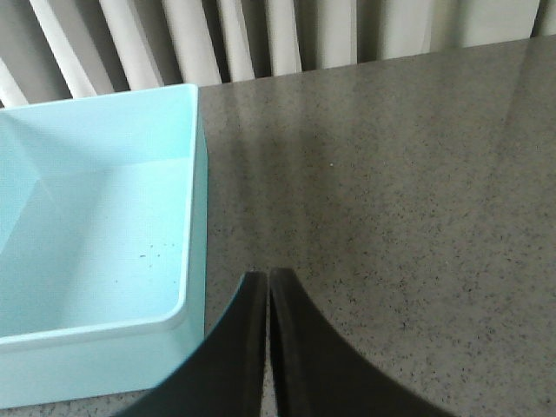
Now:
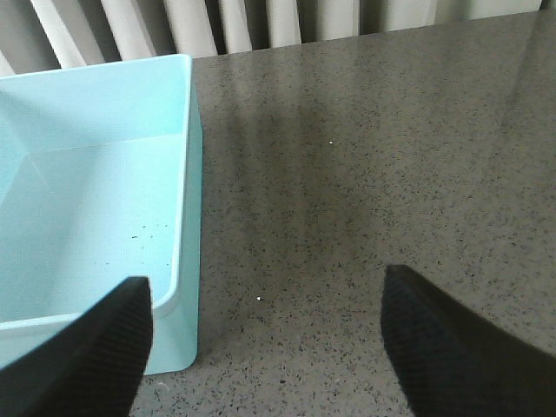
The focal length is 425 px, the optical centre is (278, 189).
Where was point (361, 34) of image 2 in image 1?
[359, 62]
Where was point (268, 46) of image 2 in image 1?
[270, 73]
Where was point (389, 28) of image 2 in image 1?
[386, 56]
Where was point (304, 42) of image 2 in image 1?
[304, 69]
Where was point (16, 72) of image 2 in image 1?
[29, 101]
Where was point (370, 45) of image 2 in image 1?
[368, 72]
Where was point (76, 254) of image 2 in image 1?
[86, 273]
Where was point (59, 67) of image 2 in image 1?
[70, 96]
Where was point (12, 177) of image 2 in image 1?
[25, 200]
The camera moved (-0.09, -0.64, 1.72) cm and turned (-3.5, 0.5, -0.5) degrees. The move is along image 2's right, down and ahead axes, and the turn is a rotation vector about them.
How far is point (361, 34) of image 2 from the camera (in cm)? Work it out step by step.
Same point in image 1: (359, 62)
Lens distortion: small
Corrected for the turn = (359, 62) rotated by (3.5, -0.5, 0.5) degrees = (358, 34)
Disparity in x = 358 − 361 = -3 px, too small to triangulate
Depth by eye ≈ 70.5 cm
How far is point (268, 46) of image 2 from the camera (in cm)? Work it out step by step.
Same point in image 1: (270, 73)
Lens distortion: small
Corrected for the turn = (270, 73) rotated by (3.5, -0.5, 0.5) degrees = (267, 44)
Disparity in y = 44 − 46 = -2 px, too small to triangulate
Depth by eye ≈ 70.0 cm
